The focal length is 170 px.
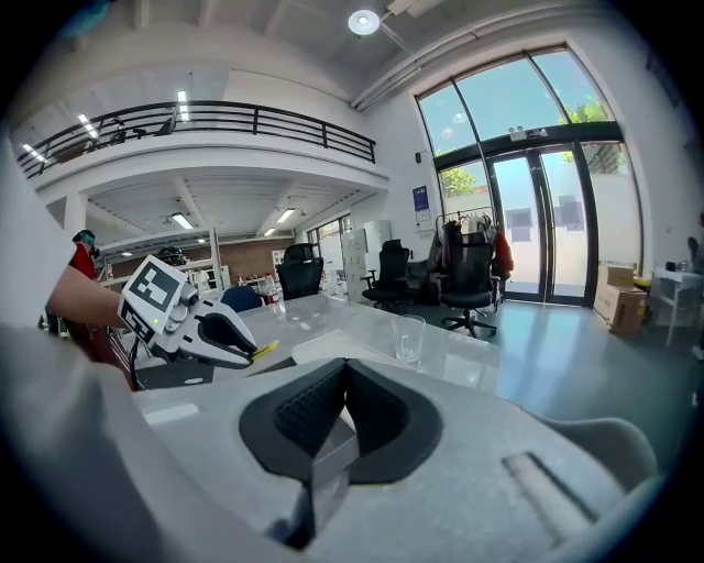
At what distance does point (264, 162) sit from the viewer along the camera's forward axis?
6.231ft

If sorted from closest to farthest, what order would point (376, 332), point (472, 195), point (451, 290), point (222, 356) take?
1. point (222, 356)
2. point (376, 332)
3. point (451, 290)
4. point (472, 195)

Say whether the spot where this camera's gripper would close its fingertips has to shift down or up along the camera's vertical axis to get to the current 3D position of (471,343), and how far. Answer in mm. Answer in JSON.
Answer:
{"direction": "down", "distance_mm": 140}

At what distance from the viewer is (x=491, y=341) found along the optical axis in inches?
54.35

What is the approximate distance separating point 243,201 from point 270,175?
1.770 meters

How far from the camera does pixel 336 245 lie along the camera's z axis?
5.009 m

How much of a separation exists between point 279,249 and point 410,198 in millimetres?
4224

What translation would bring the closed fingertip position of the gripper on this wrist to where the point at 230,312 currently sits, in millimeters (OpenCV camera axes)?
(-188, 5, 125)

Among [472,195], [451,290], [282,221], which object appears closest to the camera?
[451,290]

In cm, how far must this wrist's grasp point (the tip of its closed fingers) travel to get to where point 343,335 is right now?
30.9

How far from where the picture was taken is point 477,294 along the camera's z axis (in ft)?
4.940

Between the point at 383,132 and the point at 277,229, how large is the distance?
4140 mm

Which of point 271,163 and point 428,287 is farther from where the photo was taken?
point 428,287

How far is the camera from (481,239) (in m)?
1.697

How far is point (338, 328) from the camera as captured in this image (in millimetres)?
632

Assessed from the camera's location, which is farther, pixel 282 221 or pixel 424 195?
pixel 282 221

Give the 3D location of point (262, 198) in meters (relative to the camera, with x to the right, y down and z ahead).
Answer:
(-2.078, -1.848, 3.416)

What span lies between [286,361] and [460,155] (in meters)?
3.797

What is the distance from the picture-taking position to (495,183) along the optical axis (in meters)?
2.036

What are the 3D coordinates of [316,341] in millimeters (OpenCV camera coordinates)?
(-83, 154, 378)

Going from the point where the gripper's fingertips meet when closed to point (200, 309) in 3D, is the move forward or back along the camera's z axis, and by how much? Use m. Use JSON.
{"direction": "forward", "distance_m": 0.086}

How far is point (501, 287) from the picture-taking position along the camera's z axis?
210.6cm

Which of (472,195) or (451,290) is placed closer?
(451,290)

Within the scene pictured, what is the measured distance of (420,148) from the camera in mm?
2668

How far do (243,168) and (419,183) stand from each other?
302.4 centimetres

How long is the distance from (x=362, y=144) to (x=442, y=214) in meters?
2.424

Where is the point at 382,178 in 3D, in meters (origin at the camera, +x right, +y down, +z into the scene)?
(0.695, -2.195, 3.350)
